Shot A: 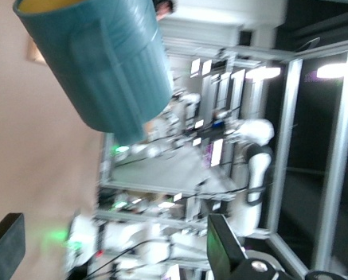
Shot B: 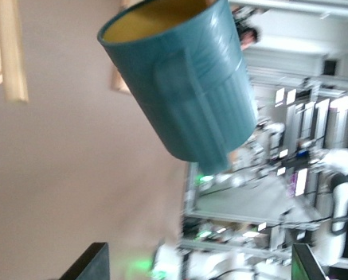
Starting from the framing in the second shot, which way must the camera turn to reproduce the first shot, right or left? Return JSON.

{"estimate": "right"}

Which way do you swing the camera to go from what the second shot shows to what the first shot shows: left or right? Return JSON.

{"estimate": "right"}

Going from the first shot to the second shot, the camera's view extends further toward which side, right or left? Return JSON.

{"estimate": "left"}

